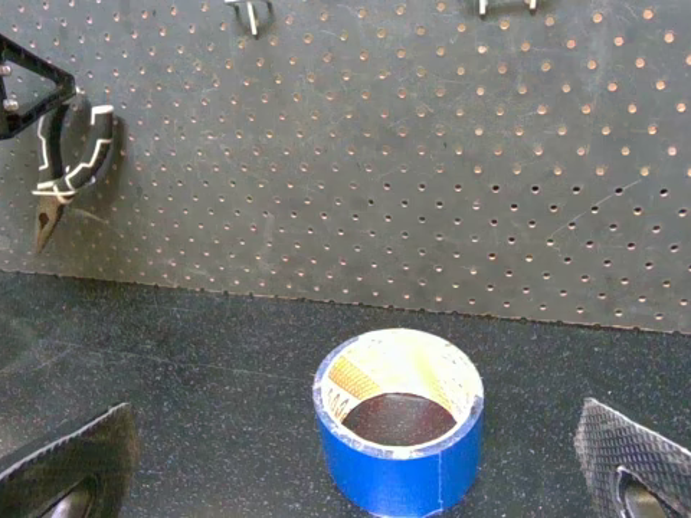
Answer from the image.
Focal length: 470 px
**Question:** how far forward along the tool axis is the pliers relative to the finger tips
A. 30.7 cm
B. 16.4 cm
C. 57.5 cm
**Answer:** A

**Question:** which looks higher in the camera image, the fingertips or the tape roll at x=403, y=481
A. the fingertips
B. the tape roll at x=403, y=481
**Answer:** A

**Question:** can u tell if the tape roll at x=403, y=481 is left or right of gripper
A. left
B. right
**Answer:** B

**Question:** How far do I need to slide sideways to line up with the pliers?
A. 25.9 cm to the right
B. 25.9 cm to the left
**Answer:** B

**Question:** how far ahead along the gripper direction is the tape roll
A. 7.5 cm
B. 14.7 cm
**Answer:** A

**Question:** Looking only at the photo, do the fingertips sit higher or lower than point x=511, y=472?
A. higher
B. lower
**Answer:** A

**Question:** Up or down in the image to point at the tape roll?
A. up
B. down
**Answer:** B

